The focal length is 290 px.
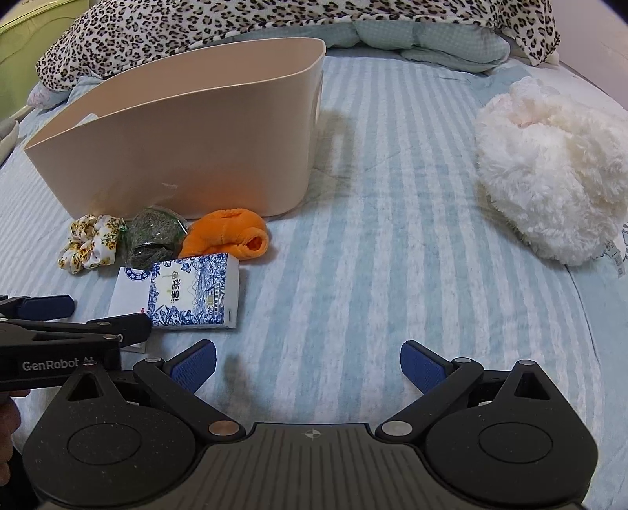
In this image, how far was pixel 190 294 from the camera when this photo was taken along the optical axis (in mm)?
171

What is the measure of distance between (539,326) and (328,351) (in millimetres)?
161

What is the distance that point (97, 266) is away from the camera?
0.694 ft

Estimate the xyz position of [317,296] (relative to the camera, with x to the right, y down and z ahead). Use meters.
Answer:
(0.002, 0.014, 0.195)

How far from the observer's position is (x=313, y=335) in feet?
0.586

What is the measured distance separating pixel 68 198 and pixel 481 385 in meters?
0.344

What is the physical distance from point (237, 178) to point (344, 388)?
0.506 ft

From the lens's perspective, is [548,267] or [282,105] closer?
[282,105]

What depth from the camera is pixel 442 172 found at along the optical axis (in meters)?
0.263

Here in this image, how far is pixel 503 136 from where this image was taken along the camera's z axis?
177 millimetres

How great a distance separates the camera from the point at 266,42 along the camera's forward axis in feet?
0.825

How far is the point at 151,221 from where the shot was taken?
0.193 metres

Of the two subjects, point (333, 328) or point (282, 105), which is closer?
point (282, 105)

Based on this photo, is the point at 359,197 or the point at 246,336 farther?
the point at 359,197

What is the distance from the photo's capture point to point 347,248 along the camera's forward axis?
216 millimetres

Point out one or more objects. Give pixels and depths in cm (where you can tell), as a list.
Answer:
- white fluffy plush (550, 172): 16.2 cm
- leopard-print blanket (268, 11)
- blue-patterned tissue pack (196, 292): 17.2 cm
- white box (128, 290): 18.1 cm
- striped bedspread (373, 235): 22.2 cm
- pale green pillow (424, 39): 49.1 cm

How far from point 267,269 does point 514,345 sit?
0.609 feet

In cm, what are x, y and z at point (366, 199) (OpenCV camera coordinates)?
(4.5, -6.5, 24.4)
